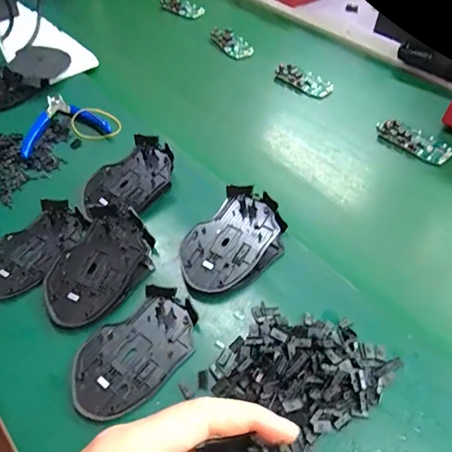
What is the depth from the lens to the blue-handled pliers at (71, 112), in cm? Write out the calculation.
Edges: (19, 152), (110, 125)
Physical size parallel to the image plane ≈ 12.5 cm
Size in pixels = √((110 − 19)² + (152 − 125)²) = 95 px
Focal length ≈ 400 px
Distance from the camera = focal length × physical size / size in pixels = 400 × 12.5 / 95 = 52.6 cm
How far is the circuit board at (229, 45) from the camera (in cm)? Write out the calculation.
Edges: (215, 27), (247, 57)
Physical size parallel to the image plane ≈ 7.5 cm
Size in pixels = √((247 − 215)² + (57 − 27)²) = 44 px
Distance from the camera = focal length × physical size / size in pixels = 400 × 7.5 / 44 = 68.2 cm
